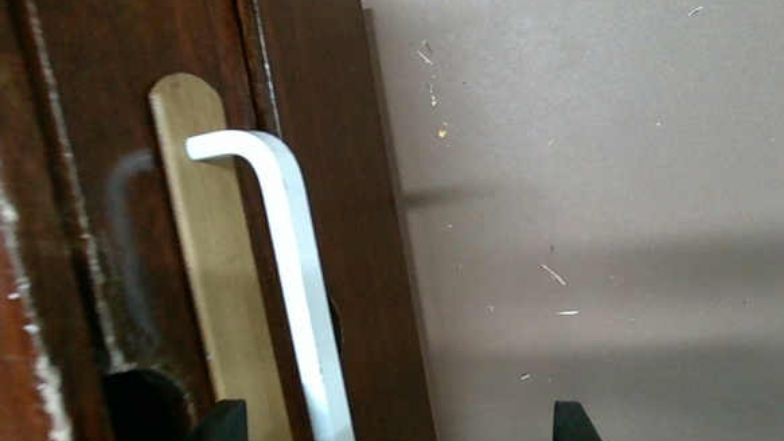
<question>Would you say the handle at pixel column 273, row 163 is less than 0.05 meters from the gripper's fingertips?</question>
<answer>no</answer>
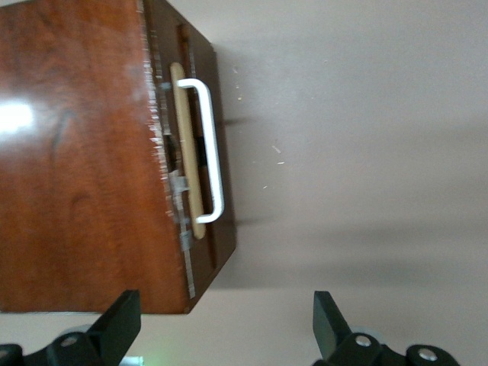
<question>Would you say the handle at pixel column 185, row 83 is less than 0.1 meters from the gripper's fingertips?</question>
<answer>no</answer>
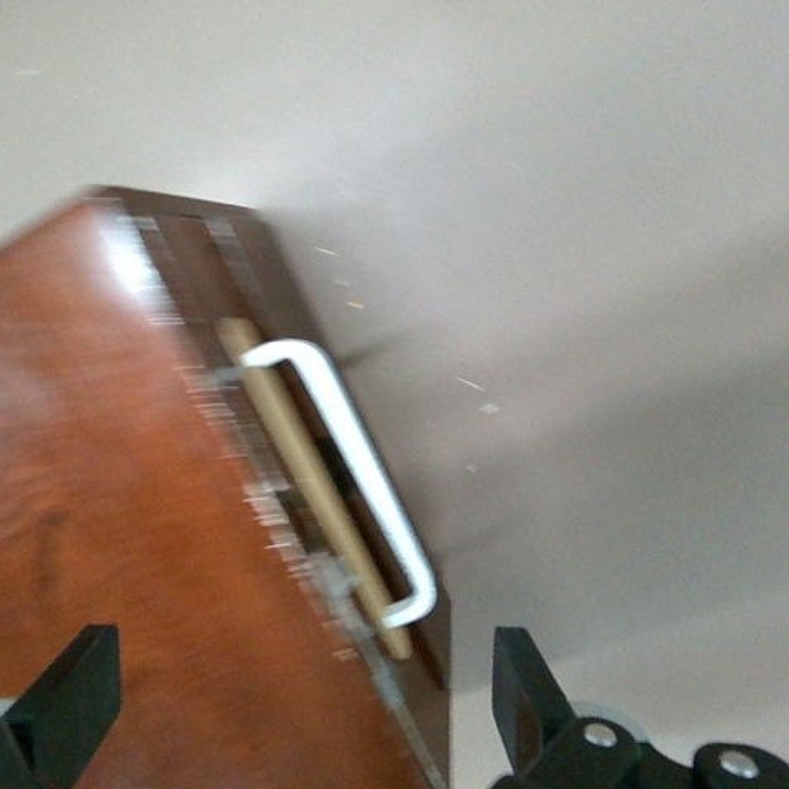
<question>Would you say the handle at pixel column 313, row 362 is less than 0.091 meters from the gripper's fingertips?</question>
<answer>no</answer>
